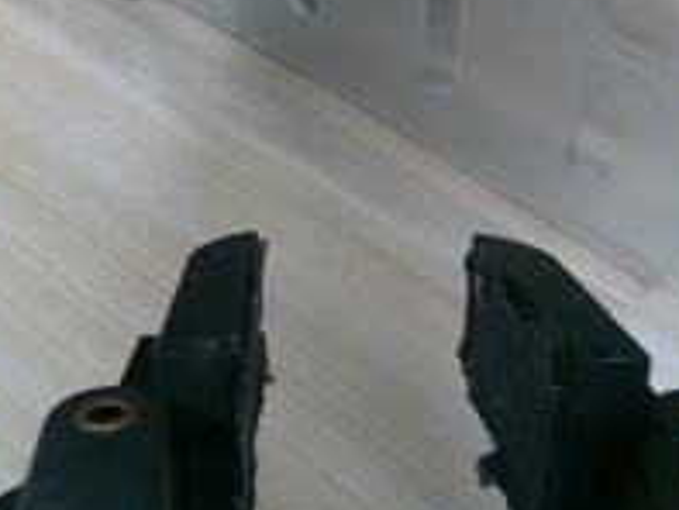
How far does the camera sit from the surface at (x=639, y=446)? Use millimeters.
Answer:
Depth: 78 mm.
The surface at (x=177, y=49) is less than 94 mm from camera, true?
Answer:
nope
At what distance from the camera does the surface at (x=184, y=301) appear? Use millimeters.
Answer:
The camera is 84 mm from the surface at (x=184, y=301).
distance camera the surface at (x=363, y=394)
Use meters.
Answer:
The camera is 0.170 m from the surface at (x=363, y=394).
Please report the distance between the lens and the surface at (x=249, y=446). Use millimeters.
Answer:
I'd estimate 87 mm.
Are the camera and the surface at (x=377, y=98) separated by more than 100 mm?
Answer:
yep
